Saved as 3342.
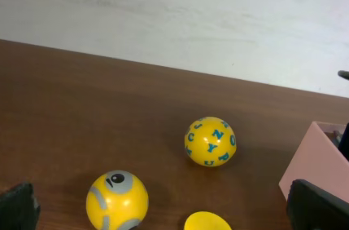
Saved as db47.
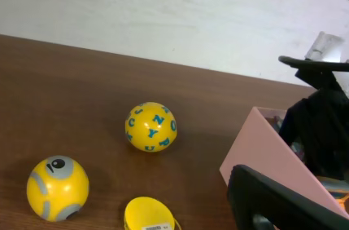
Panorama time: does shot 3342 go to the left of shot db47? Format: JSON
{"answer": "yes"}
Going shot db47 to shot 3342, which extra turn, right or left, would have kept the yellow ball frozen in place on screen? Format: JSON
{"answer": "right"}
